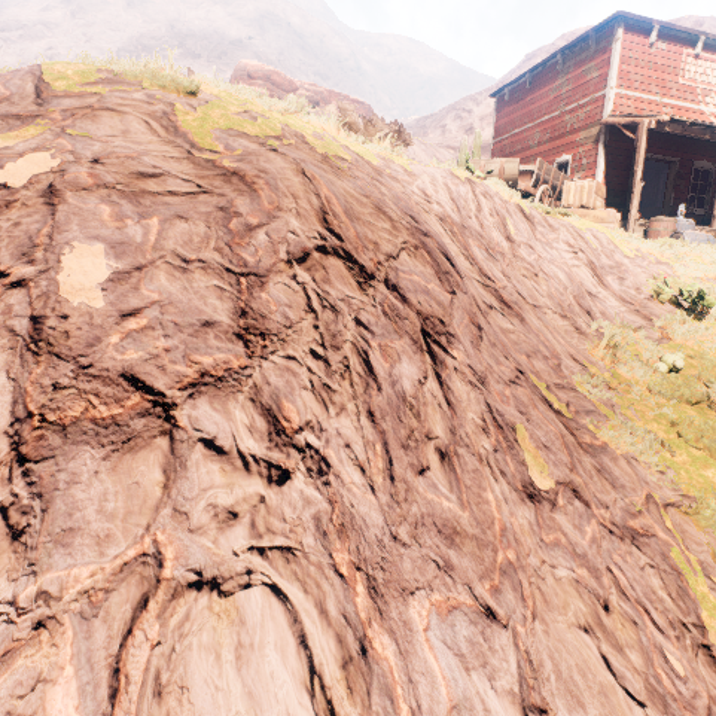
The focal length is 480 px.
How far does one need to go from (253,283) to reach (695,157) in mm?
18152

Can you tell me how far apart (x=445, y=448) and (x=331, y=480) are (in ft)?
2.46

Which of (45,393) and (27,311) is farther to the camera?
(27,311)

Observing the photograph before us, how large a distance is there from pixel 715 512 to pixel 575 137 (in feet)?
51.3

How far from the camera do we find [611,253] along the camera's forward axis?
302 inches

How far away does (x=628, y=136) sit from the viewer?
12.7 meters

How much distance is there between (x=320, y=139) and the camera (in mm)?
5172

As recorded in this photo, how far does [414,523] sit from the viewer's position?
1945 mm

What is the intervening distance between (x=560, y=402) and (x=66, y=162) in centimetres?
364

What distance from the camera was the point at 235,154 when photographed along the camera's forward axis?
11.3ft

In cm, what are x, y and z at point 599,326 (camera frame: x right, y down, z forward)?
(306, -41, 580)

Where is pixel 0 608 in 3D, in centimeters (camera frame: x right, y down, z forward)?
(-89, 62, 132)

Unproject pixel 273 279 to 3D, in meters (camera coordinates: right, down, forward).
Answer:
(-0.42, -0.41, 2.43)

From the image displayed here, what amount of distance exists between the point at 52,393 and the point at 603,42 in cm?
1807

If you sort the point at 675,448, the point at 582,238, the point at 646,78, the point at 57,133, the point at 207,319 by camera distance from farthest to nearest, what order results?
the point at 646,78 → the point at 582,238 → the point at 675,448 → the point at 57,133 → the point at 207,319

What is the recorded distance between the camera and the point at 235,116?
13.5ft

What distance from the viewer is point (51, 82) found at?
3.89 metres

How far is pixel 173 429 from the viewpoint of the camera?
170cm

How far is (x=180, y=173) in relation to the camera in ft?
9.85

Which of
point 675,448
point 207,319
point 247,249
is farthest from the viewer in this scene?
point 675,448

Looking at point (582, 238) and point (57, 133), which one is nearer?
point (57, 133)

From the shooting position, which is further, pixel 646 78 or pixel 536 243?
pixel 646 78

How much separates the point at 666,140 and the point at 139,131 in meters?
16.8
